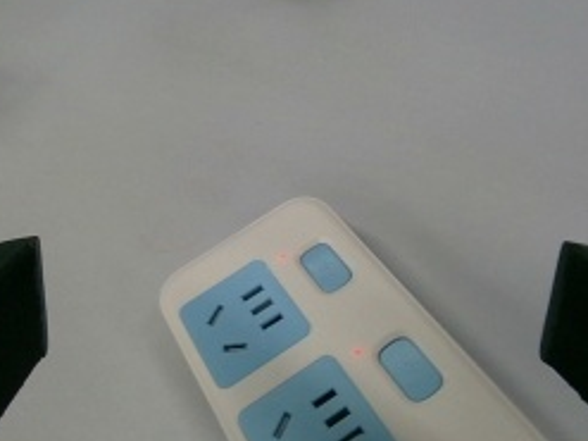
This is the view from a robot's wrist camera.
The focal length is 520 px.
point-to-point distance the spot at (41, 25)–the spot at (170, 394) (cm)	29.8
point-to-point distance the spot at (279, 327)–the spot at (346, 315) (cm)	2.1
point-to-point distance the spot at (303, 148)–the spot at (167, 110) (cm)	8.4
